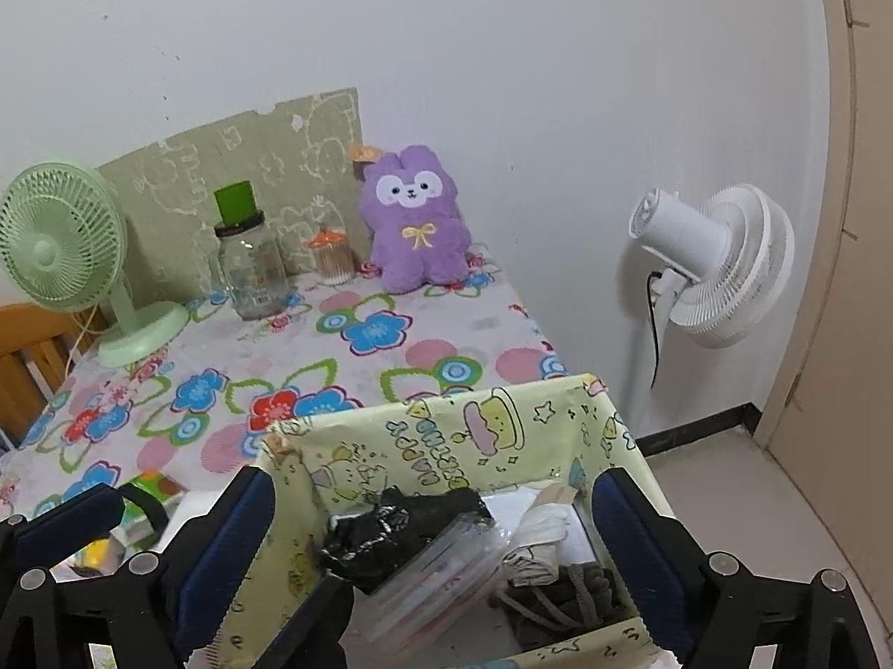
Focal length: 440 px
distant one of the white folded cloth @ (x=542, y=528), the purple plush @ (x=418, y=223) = purple plush
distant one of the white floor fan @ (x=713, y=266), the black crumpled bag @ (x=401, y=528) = white floor fan
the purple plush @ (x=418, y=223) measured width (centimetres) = 12.3
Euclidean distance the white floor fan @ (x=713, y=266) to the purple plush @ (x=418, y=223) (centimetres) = 45.4
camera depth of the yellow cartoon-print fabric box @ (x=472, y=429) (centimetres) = 24.7
